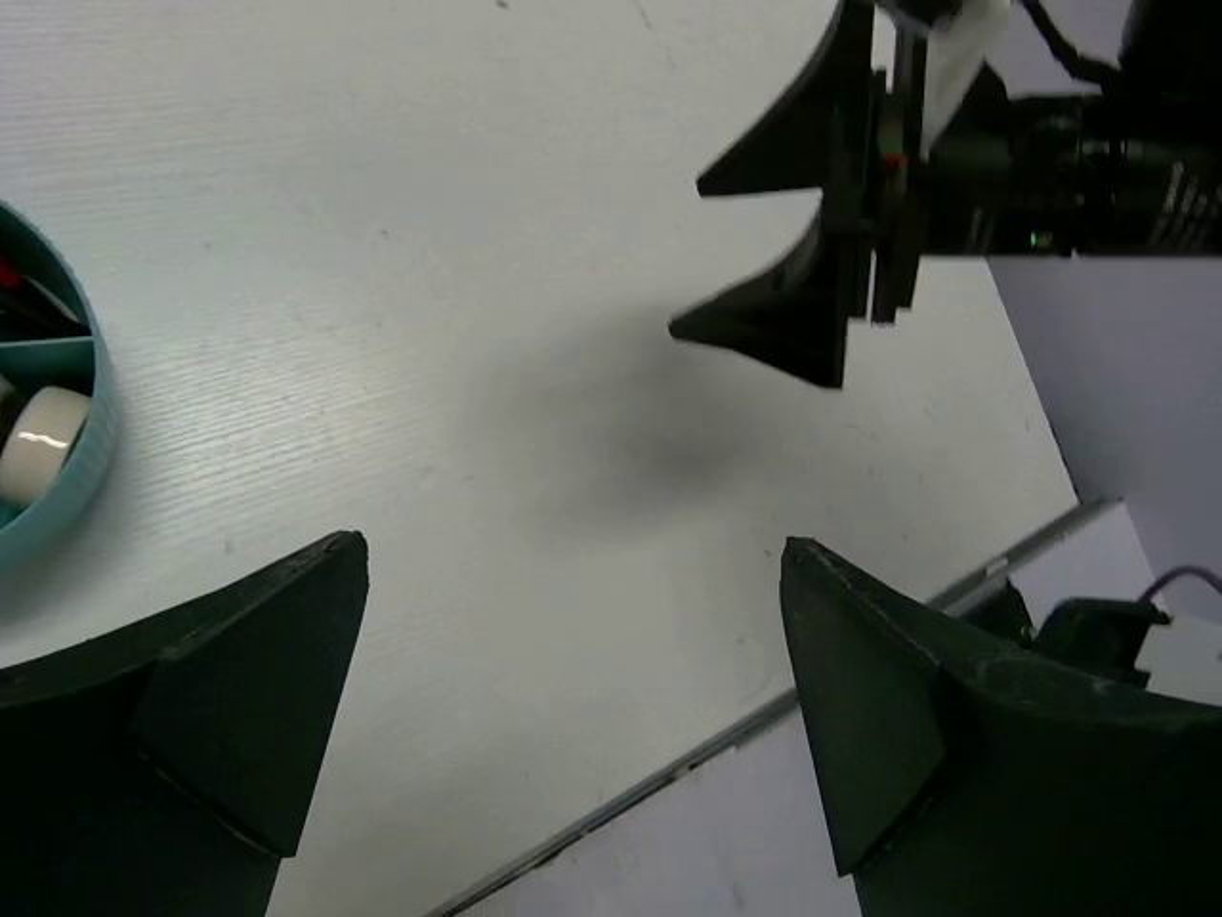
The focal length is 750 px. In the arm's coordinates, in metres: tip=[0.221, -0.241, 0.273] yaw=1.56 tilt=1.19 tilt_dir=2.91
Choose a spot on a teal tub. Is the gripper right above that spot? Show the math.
Teal tub: pixel (75, 493)
Spot straight below the gripper: (340, 609)
Gap right in the picture ≈ -0.112 m
Gap up in the picture ≈ 0.040 m
Picture right, in the arm's axes = (cos(yaw), sin(yaw)) = (cos(1.56), sin(1.56)) = (0.011, 1.000)
Picture up, in the arm's axes = (-sin(yaw), cos(yaw)) = (-1.000, 0.011)
Move = gap right × picture right + gap up × picture up = -0.112 × (0.011, 1.000) + 0.040 × (-1.000, 0.011) = (-0.041, -0.112) m
New position = tip + move = (0.221, -0.241) + (-0.041, -0.112) = (0.180, -0.353) m
Distance to move = √((-0.041)² + (-0.112)²) = 0.119 m
Lined up (within 0.02 m)? 0.119 ≥ 0.02, so no
